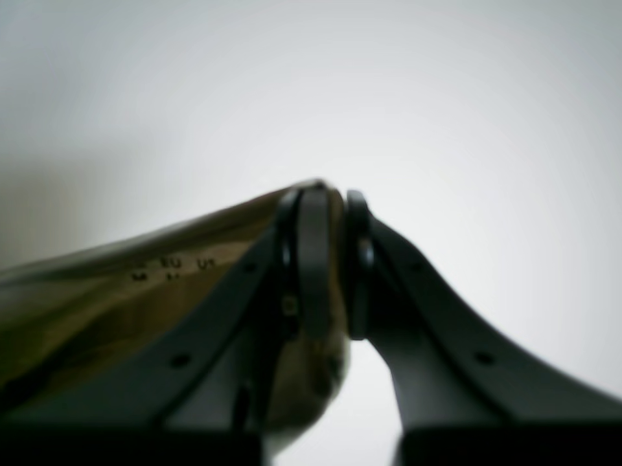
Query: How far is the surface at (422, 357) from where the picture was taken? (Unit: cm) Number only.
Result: 6.7
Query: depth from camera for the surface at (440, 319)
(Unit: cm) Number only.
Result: 6.6
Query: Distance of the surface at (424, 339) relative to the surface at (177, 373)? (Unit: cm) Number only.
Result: 4.3
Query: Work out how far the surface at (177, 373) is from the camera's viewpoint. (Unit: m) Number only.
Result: 0.058
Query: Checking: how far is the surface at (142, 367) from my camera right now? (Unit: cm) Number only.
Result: 6.0
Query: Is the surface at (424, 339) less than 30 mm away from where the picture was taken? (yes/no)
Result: no
